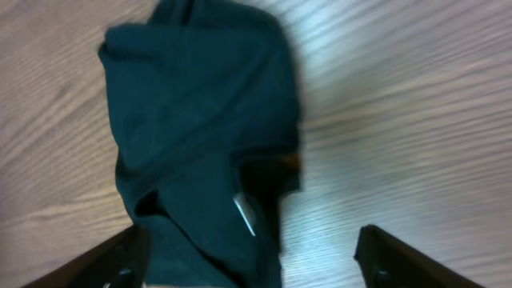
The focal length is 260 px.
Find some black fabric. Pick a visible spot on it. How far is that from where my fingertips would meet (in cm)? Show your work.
Where the fingertips would meet: at (253, 238), depth ≈ 9.5 cm
Black fabric: at (202, 93), depth ≈ 22.4 cm
Ahead = object depth − fingertip depth = 22.4 − 9.5 = 12.9 cm
Right of the fingertips ≈ -4.4 cm
Down from the fingertips ≈ -7.8 cm
Total distance = √(ahead² + right² + down²) = √(12.9² + (-4.4)² + (-7.8)²) = 15.7 cm
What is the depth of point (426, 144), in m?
0.209
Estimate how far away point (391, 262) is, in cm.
7.3
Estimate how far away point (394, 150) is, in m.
0.216
